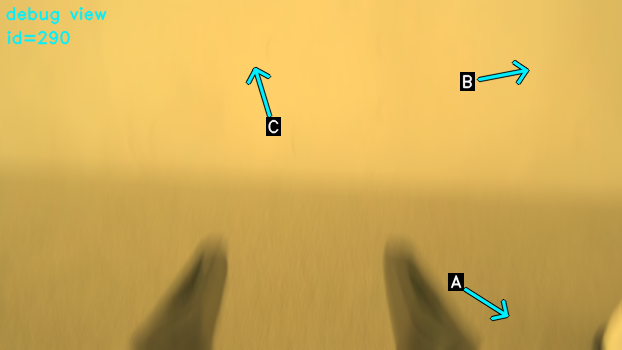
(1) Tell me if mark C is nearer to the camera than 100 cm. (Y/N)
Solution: Y
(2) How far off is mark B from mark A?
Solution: Mark B lies at a distance from mark A of about 37.6 cm.
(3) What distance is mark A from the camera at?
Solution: Measured from the camera, mark A is 27.5 cm away.
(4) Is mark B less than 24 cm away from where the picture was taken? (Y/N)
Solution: N
